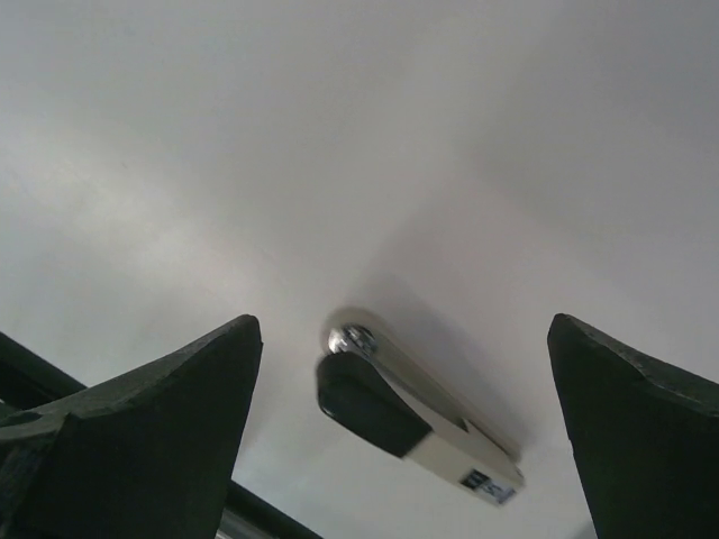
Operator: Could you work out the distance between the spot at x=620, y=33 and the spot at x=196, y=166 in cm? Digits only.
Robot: 24.2
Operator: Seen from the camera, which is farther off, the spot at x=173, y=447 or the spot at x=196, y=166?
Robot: spot at x=196, y=166
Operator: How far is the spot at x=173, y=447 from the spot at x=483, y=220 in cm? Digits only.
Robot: 21.5
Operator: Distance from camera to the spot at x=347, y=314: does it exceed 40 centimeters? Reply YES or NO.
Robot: NO
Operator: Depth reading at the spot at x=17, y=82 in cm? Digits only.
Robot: 28.1
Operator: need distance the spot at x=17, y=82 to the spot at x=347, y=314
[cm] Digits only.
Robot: 22.1
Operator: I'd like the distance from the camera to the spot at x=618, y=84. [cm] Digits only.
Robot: 24.6
